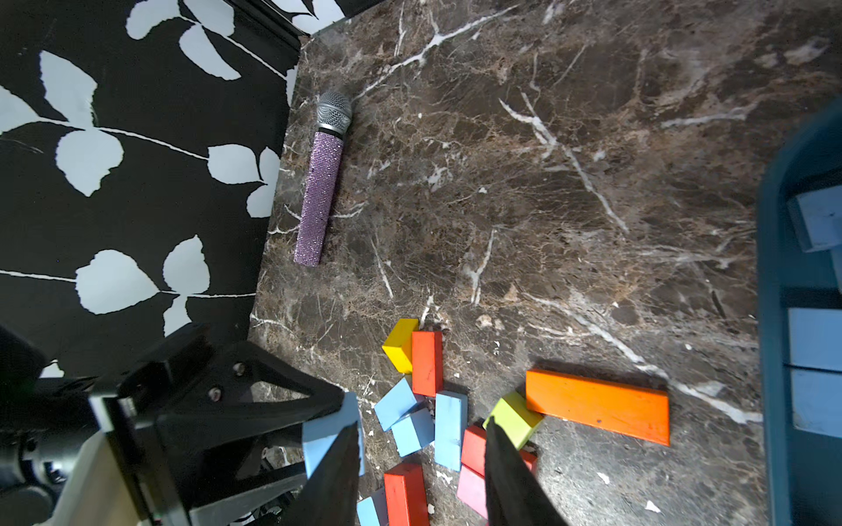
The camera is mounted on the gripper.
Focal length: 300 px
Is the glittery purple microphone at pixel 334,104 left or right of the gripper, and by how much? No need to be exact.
Left by 12 centimeters.
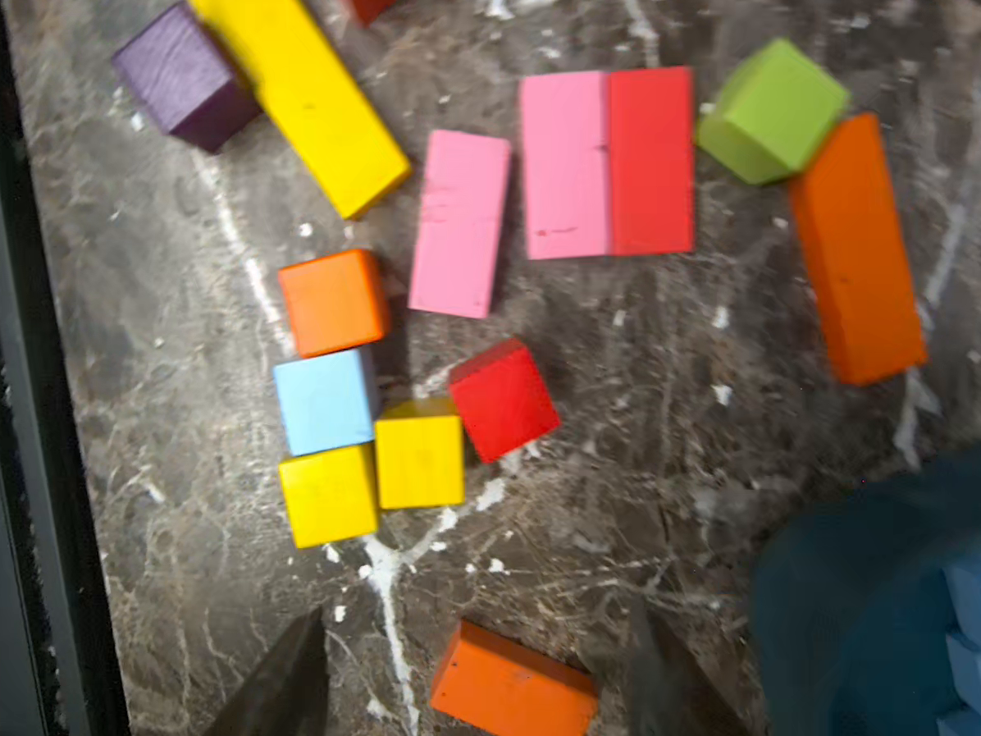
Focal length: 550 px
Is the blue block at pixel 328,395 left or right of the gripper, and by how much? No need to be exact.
Left by 5 centimeters.
